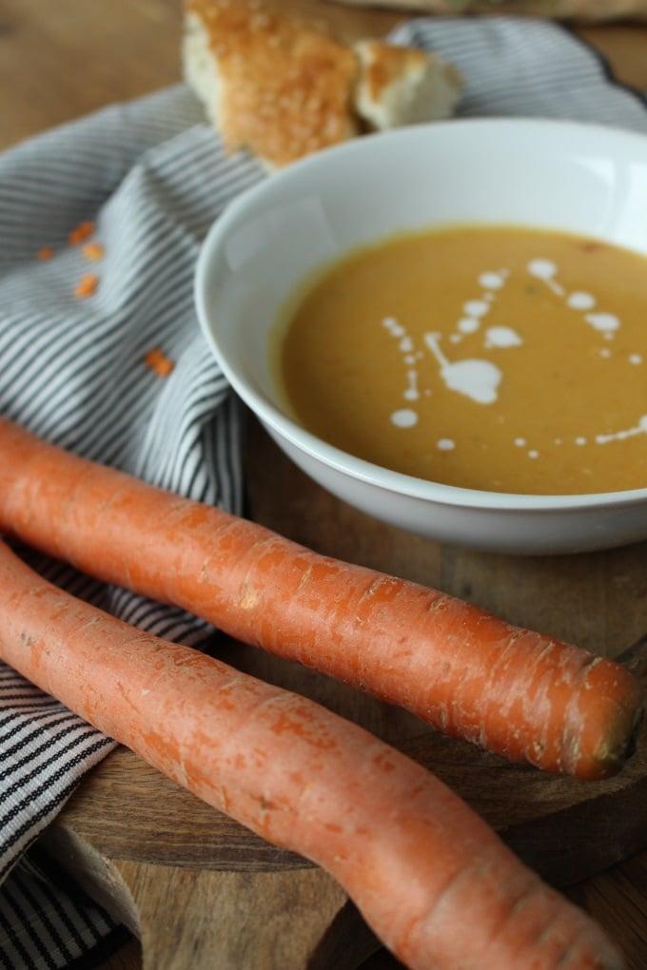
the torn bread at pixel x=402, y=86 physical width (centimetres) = 5
